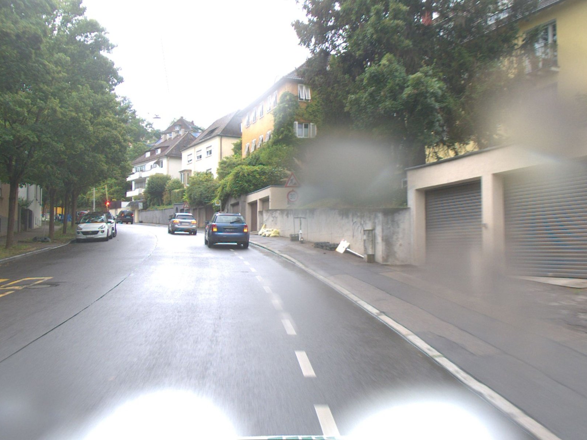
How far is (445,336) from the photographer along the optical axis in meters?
7.62

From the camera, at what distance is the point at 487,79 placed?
20.7 m

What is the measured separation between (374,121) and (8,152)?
1309cm

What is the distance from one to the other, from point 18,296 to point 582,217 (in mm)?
11017

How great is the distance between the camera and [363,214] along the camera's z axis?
19709mm

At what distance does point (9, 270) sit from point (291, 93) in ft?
132

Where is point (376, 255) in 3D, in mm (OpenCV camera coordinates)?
(2532, 1019, 18022)

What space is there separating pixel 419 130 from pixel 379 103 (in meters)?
1.63

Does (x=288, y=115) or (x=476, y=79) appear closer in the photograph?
(x=476, y=79)

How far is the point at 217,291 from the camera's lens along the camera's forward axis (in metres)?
11.5

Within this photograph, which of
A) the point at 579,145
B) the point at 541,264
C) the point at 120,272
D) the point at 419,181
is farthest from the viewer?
the point at 419,181

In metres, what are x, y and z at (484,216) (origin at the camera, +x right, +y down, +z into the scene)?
(4.59, -0.08, 14.35)

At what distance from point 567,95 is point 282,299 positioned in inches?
841

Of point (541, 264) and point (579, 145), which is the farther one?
point (541, 264)

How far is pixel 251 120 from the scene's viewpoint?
6263cm

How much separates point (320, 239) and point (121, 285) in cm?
1485

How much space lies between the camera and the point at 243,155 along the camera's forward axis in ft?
217

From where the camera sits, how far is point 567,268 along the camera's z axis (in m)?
12.4

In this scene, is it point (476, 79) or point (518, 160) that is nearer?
point (518, 160)

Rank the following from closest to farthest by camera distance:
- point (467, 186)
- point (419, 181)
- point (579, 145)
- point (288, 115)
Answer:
1. point (579, 145)
2. point (467, 186)
3. point (419, 181)
4. point (288, 115)

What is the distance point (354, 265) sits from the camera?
17086mm

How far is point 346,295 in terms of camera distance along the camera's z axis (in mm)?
11610

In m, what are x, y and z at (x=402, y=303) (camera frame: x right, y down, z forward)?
(1.88, 1.37, 10.23)
